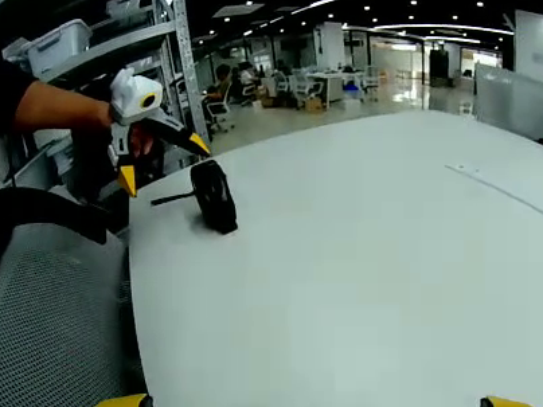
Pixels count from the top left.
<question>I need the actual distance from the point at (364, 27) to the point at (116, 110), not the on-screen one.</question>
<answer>About 6435 mm apart.</answer>
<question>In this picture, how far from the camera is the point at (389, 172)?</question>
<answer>Estimated at 478 mm.</answer>
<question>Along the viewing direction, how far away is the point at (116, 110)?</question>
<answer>That's 380 mm.</answer>
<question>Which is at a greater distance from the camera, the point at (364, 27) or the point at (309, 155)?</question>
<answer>The point at (364, 27), it's more distant.</answer>
